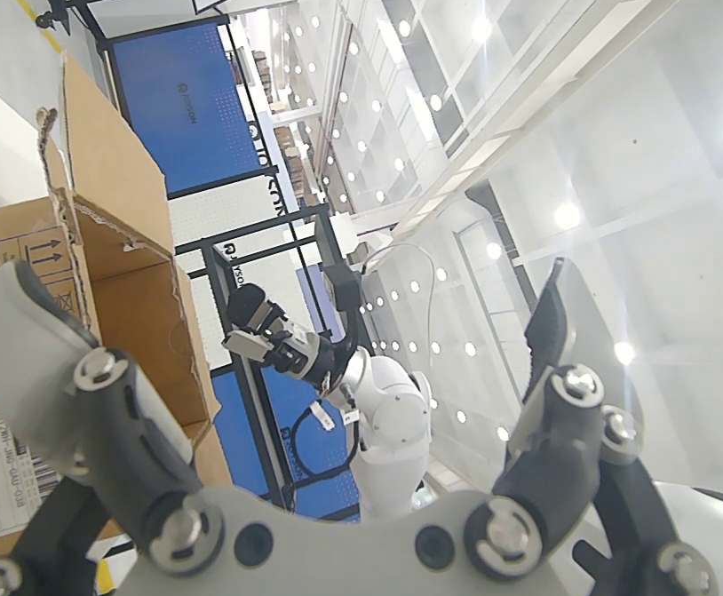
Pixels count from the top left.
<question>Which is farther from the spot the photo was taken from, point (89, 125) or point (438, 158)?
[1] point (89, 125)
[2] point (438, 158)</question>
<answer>2</answer>
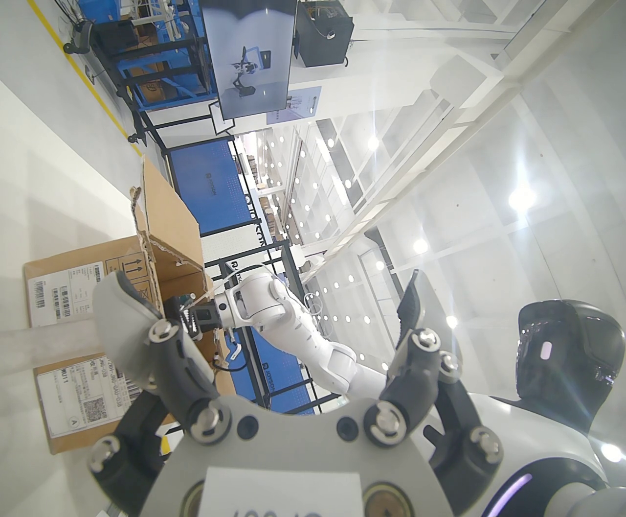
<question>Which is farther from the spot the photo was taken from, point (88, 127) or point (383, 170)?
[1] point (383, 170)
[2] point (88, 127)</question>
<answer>1</answer>
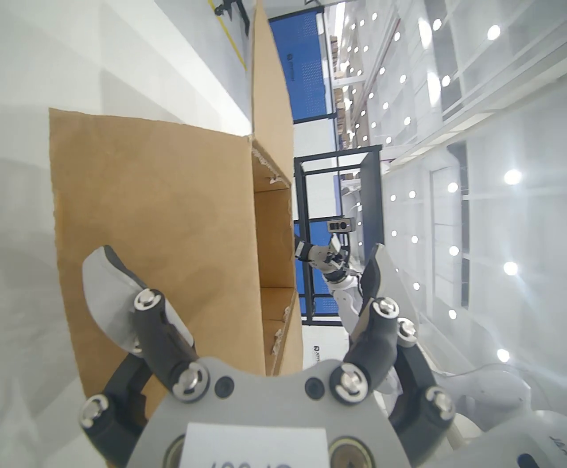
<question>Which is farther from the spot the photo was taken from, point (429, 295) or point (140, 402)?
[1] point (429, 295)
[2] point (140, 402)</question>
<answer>1</answer>
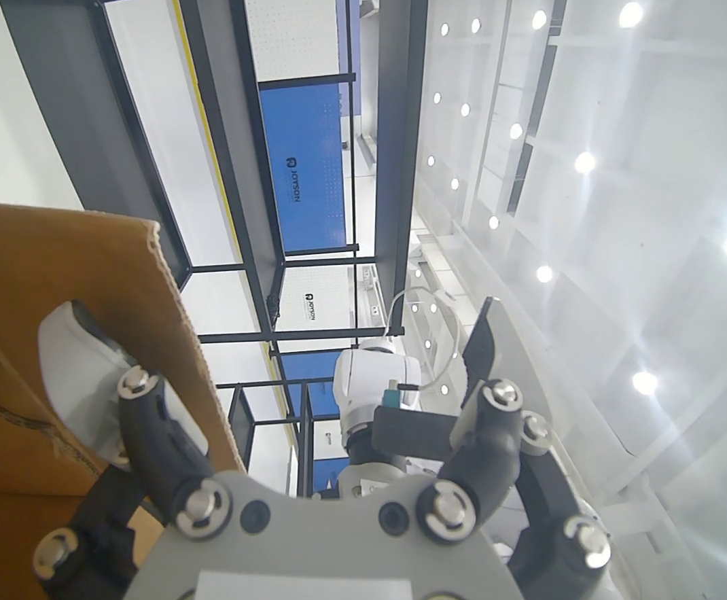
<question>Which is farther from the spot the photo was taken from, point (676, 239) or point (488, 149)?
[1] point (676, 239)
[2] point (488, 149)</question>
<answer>2</answer>
